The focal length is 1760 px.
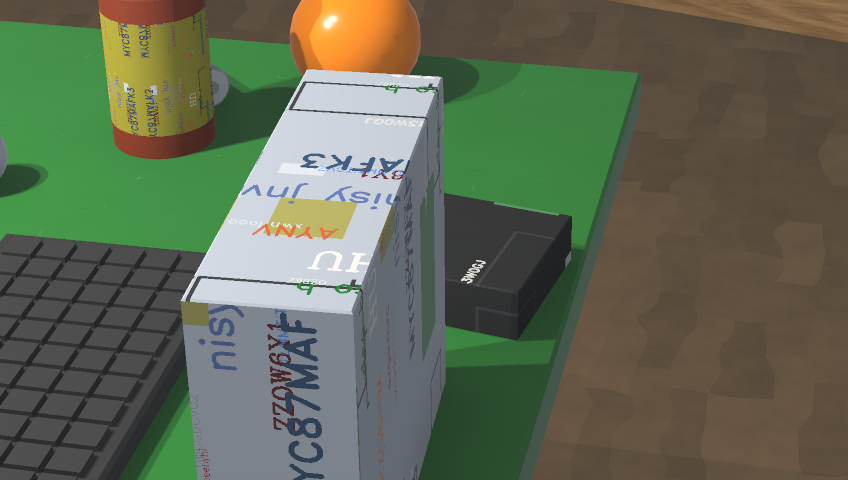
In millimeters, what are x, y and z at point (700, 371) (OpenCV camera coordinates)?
(373, 177, 2378)

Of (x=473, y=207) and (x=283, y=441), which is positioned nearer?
(x=283, y=441)

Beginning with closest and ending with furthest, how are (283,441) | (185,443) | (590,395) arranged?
(283,441) < (185,443) < (590,395)

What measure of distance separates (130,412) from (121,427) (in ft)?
0.038

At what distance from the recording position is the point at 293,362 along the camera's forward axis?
23.91 inches

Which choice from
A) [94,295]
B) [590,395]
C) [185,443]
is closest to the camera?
[185,443]

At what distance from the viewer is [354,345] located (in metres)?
0.600

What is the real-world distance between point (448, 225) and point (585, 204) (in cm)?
11.0

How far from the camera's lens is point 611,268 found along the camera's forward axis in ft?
8.591

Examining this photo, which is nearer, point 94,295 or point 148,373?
point 148,373

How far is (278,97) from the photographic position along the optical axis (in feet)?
3.670

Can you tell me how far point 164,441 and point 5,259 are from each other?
0.556 ft

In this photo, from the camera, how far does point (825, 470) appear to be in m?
2.184

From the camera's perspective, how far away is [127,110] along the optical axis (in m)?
1.035

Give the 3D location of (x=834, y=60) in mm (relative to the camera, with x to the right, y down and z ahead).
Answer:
(760, -332, 3266)

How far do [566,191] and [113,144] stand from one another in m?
0.277

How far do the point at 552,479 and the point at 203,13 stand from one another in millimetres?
1260

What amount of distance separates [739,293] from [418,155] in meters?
1.903

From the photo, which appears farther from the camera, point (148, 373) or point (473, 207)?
point (473, 207)

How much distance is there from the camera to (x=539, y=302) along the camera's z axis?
89.2 cm

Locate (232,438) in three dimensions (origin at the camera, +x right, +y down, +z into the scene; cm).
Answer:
(-6.8, 7.1, 62.8)

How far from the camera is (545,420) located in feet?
2.773

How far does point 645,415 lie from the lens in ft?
7.517
